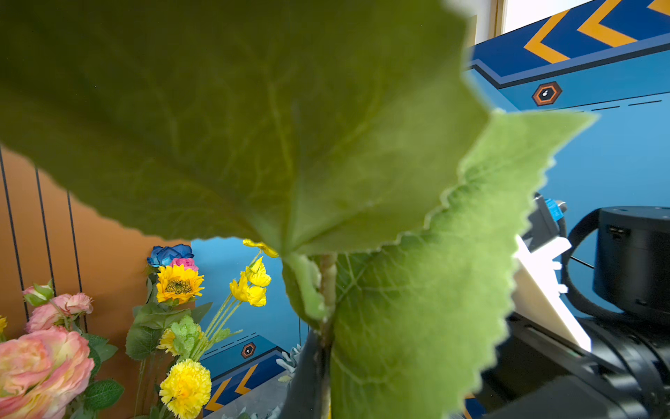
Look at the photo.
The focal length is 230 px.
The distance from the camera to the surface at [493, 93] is 572 mm.
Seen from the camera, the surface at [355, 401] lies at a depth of 60 mm.
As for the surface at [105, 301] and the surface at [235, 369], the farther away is the surface at [235, 369].
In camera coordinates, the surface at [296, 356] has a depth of 319 mm.
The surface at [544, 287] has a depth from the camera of 142 mm.
